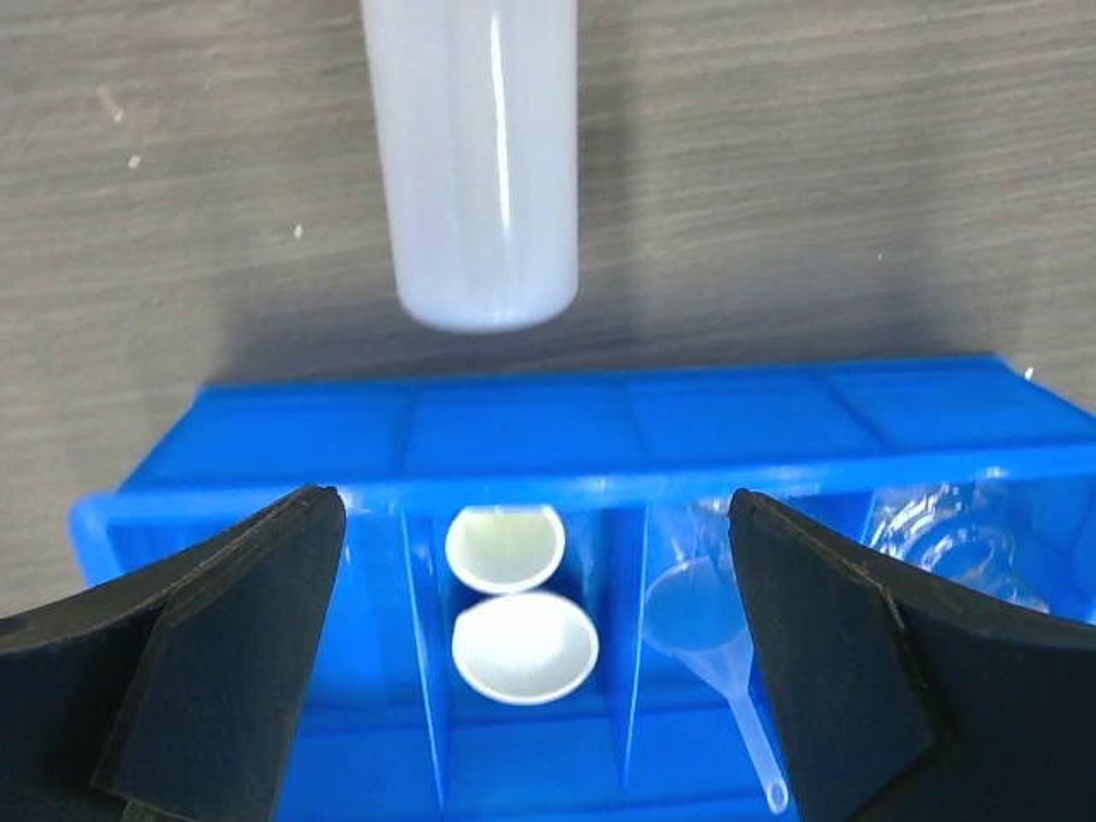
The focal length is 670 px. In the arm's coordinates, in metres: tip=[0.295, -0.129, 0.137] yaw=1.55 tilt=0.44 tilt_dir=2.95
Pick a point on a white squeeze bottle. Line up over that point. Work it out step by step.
White squeeze bottle: at (473, 76)
Going straight down, the gripper lands at: (512, 324)
Gap right in the image: about -0.011 m
Gap up in the image: about 0.085 m
Image right, in the arm's axes = (cos(yaw), sin(yaw)) = (cos(1.55), sin(1.55)) = (0.021, 1.000)
Image up, in the arm's axes = (-sin(yaw), cos(yaw)) = (-1.000, 0.021)
Move = gap right * image right + gap up * image up = -0.011 * (0.021, 1.000) + 0.085 * (-1.000, 0.021) = (-0.085, -0.009) m
New position = tip + move = (0.295, -0.129) + (-0.085, -0.009) = (0.210, -0.138) m
Distance to move = sqrt((-0.085)^2 + (-0.009)^2) = 0.085 m
Already lined up (within 0.02 m)? 0.085 >= 0.02, so no
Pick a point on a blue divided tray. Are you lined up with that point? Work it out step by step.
Blue divided tray: at (398, 740)
Going straight down, the gripper lands at: (512, 324)
Gap right in the image: about -0.061 m
Gap up in the image: about -0.205 m
Image right, in the arm's axes = (cos(yaw), sin(yaw)) = (cos(1.55), sin(1.55)) = (0.021, 1.000)
Image up, in the arm's axes = (-sin(yaw), cos(yaw)) = (-1.000, 0.021)
Move = gap right * image right + gap up * image up = -0.061 * (0.021, 1.000) + (-0.205) * (-1.000, 0.021) = (0.204, -0.065) m
New position = tip + move = (0.295, -0.129) + (0.204, -0.065) = (0.499, -0.194) m
Distance to move = sqrt(0.204^2 + (-0.065)^2) = 0.214 m
Lined up (within 0.02 m)? 0.214 >= 0.02, so no
